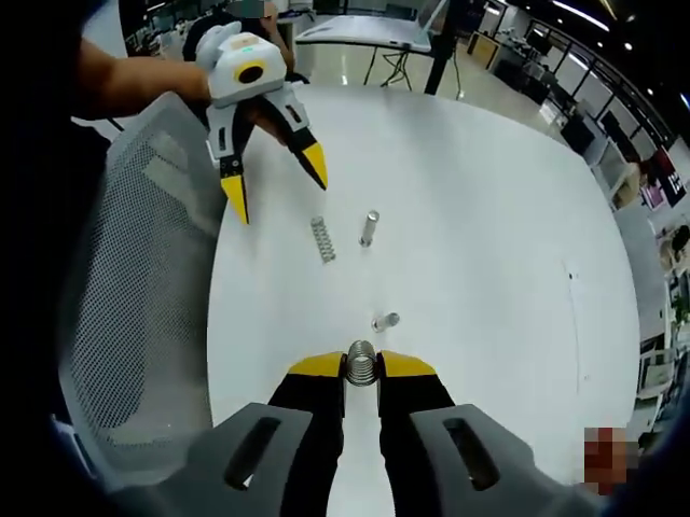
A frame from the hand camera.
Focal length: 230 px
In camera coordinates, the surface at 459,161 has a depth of 354 millimetres.
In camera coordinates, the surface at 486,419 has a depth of 46 millimetres.
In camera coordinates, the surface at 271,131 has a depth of 232 millimetres.
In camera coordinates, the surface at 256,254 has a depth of 252 millimetres.
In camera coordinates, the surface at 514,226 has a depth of 312 millimetres.
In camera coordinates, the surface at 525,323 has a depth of 248 millimetres.
